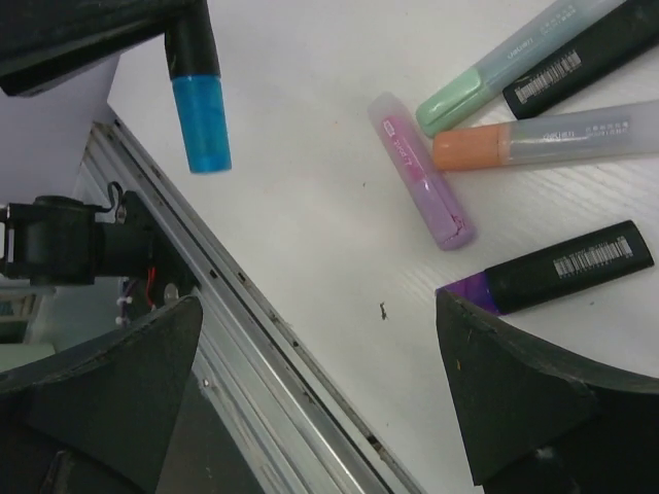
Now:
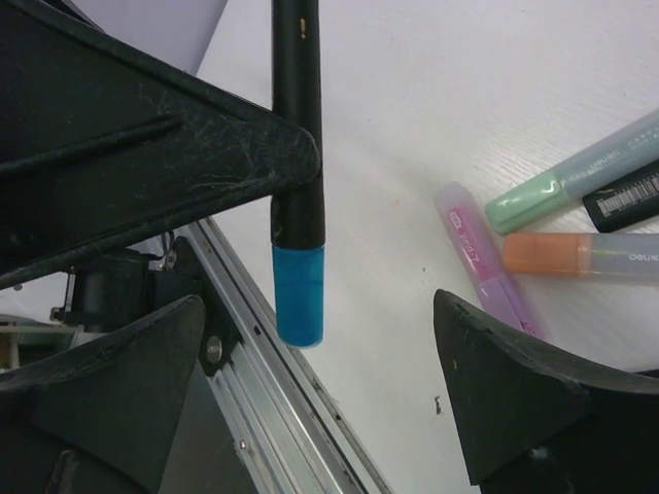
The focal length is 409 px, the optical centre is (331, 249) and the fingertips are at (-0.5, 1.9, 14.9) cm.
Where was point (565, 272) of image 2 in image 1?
[489, 163]
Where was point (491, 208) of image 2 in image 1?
[421, 112]
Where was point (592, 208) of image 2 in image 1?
[511, 97]
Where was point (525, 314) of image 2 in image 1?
[456, 209]
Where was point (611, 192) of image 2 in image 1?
[527, 80]
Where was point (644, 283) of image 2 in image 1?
[558, 164]
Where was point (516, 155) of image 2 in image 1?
[441, 59]
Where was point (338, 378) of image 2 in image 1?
[288, 304]
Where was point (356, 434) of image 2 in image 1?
[313, 356]
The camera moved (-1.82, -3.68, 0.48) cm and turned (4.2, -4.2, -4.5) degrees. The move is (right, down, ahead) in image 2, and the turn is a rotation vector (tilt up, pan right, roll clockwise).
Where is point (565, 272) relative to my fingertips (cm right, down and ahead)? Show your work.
Same point in image 1: (489, 163)
Lens distortion: small
Corrected for the turn = (489, 163) rotated by (-4.2, 4.2, 4.5) degrees = (528, 206)
Disparity in y = 206 - 272 = -66 px
Pixels from centre = 206 - 249 = -43 px
Depth = (focal length * move down - pixels from centre * move ahead) / disparity = (409 * (-3.68) - (-43) * 0.48) / (-66) = (-1505.12 - (-20.64)) / (-66) = -1484.48 / (-66) = 22.5 cm
Right of the camera: about 13.0 cm
Down from the camera: about 1.3 cm
Offset = (right, down, depth) - fingertips = (13.0, 1.3, 22.5) - (-0.5, 1.9, 14.9) = (13.5, -0.6, 7.6) cm
Between the fingers? no
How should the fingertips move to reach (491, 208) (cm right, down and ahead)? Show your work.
Same point in image 1: (421, 112)
Lens distortion: small
Corrected for the turn = (421, 112) rotated by (-4.2, 4.2, 4.5) degrees = (460, 151)
Disparity in y = 151 - 208 = -57 px
Pixels from centre = 151 - 249 = -98 px
Depth = (focal length * move down - pixels from centre * move ahead) / disparity = (409 * (-3.68) - (-98) * 0.48) / (-57) = (-1505.12 - (-47.04)) / (-57) = -1458.08 / (-57) = 25.6 cm
Right of the camera = (x - centre x) * depth / focal length = (491 - 331) * 25.6 / 409 = 10.0 cm
Down from the camera = (y - centre y) * depth / focal length = (208 - 249) * 25.6 / 409 = -2.6 cm
Offset = (right, down, depth) - fingertips = (10.0, -2.6, 25.6) - (-0.5, 1.9, 14.9) = (10.5, -4.5, 10.7) cm
Between the fingers? no
